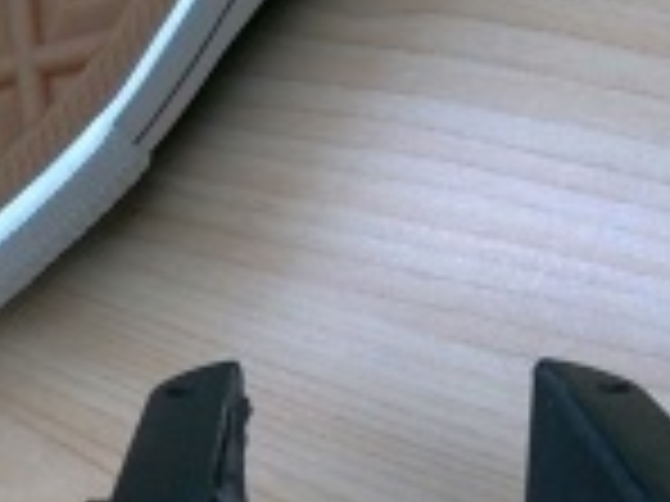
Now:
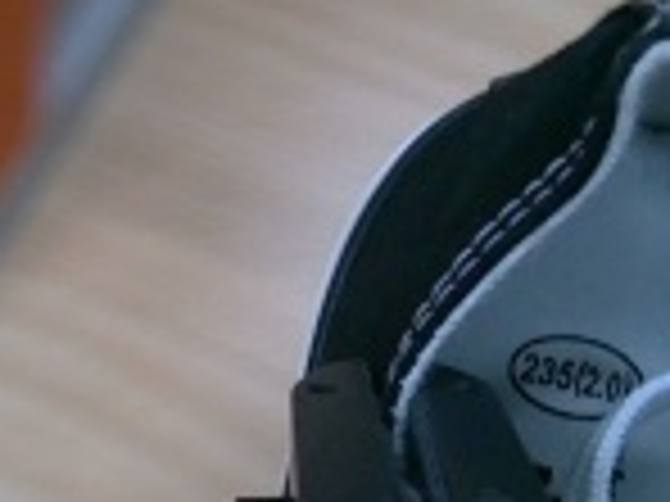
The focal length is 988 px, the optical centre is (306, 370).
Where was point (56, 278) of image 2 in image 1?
out of view
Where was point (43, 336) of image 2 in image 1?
out of view
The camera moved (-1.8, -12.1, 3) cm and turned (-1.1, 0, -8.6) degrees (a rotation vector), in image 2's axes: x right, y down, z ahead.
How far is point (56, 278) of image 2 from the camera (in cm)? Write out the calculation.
Match in image 1: out of view, so can't triangulate
Depth by eye ~ 22.0 cm
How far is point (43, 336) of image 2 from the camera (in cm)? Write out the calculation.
Match in image 1: out of view, so can't triangulate
Depth by eye ~ 21.6 cm
